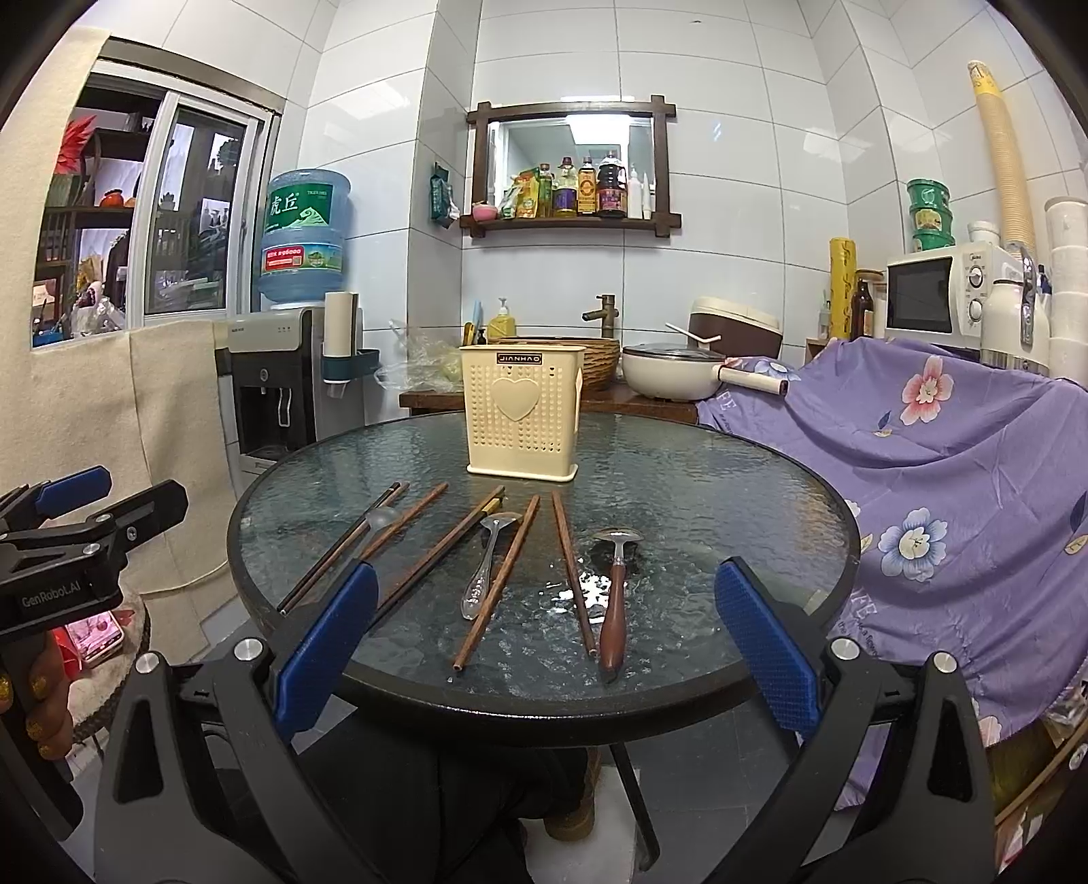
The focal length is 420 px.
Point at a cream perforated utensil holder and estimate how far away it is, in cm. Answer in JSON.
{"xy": [523, 391], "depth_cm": 47.4}
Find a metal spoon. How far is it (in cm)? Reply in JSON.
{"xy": [477, 587], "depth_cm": 27.8}
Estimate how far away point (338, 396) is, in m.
1.008
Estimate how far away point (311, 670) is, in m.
0.067
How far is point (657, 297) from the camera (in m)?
1.358
